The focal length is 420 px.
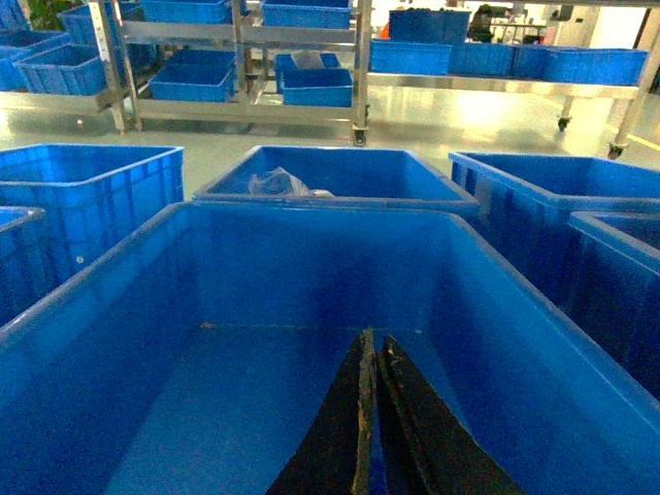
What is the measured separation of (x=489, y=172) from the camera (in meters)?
0.705

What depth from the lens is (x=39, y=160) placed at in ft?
2.927

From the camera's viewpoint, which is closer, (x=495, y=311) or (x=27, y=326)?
(x=27, y=326)

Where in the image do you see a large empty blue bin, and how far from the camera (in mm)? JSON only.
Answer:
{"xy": [207, 411], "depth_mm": 393}

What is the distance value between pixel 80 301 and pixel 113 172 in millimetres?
430

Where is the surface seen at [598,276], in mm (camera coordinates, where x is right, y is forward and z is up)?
(280, 447, -24)

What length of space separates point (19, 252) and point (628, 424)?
0.498 meters

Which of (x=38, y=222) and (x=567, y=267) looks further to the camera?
(x=567, y=267)

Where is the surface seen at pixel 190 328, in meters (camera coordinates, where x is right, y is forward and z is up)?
(-0.176, 0.485, -0.087)

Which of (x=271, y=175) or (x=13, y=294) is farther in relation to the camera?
(x=271, y=175)

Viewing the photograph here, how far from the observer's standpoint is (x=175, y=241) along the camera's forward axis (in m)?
0.439

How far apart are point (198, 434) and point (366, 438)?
352mm

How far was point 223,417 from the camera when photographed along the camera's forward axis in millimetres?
387

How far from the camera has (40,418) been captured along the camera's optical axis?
234 millimetres

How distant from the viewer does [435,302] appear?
0.485 meters

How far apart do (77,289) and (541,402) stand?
0.307m

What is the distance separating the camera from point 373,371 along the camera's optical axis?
0.086 m

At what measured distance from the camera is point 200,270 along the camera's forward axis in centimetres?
49.4
